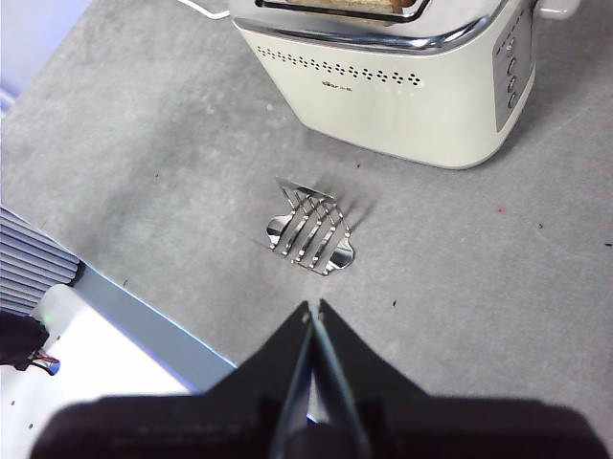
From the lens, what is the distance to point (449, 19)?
0.944ft

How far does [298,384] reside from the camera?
3.62 inches

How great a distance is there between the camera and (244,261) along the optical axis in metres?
0.498

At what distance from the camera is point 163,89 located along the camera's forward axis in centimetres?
69.4

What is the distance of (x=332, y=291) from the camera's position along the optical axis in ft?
1.446

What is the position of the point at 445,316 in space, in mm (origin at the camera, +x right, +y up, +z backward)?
(118, -80, -388)

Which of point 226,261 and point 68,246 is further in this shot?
point 68,246

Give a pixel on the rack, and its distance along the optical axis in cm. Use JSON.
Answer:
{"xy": [309, 230], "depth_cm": 48.0}

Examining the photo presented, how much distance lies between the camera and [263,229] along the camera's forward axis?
1.664 ft

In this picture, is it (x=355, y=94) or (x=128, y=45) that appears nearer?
(x=355, y=94)

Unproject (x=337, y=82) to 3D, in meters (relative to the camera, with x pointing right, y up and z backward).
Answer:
(0.020, 0.127, -0.378)

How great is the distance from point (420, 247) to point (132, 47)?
65.9 centimetres

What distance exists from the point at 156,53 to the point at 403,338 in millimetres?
639

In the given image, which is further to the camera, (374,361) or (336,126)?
(336,126)

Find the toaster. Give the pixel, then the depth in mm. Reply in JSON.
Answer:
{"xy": [402, 85], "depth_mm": 337}

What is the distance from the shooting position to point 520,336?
0.359m

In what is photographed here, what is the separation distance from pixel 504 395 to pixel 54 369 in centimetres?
50.8

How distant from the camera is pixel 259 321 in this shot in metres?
0.459

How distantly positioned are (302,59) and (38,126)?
2.142 feet
